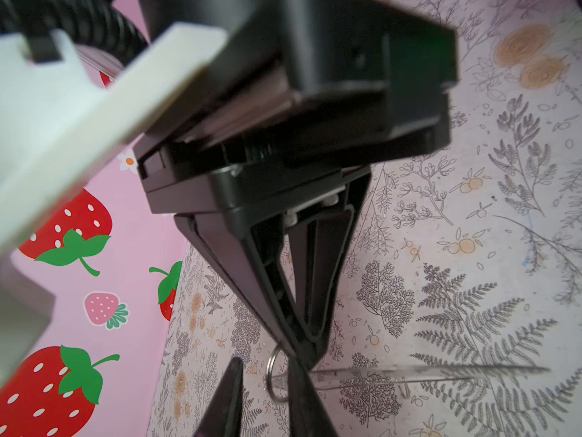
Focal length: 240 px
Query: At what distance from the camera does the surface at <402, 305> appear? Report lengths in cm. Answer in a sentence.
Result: The surface at <402, 305> is at a depth of 25.6 centimeters.
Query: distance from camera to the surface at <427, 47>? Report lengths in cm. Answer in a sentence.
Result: From where the picture was taken, the surface at <427, 47> is about 5.5 centimeters away.
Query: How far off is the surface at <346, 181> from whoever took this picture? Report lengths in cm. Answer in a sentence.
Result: The surface at <346, 181> is at a depth of 8.4 centimeters.
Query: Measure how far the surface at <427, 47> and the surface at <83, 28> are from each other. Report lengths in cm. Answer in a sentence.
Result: The distance from the surface at <427, 47> to the surface at <83, 28> is 7.6 centimeters.
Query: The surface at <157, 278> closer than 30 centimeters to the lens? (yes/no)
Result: no
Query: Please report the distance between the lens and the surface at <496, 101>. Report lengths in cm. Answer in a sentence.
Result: The distance between the lens and the surface at <496, 101> is 26.7 centimeters.
